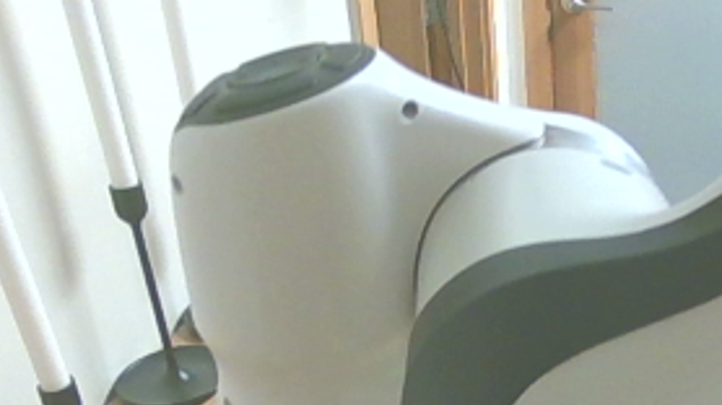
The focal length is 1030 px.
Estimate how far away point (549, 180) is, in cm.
32.6
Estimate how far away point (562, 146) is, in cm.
35.0
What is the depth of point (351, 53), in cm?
34.3
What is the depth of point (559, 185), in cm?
32.2
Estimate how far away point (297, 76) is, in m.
0.334
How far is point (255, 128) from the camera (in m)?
0.318
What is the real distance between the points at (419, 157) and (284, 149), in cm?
4.6
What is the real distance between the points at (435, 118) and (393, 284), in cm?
5.7
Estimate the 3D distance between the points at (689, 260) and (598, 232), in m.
0.032
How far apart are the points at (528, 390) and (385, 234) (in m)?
0.101
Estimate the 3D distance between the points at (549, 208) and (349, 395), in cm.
10.5
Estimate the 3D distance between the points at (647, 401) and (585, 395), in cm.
1.7
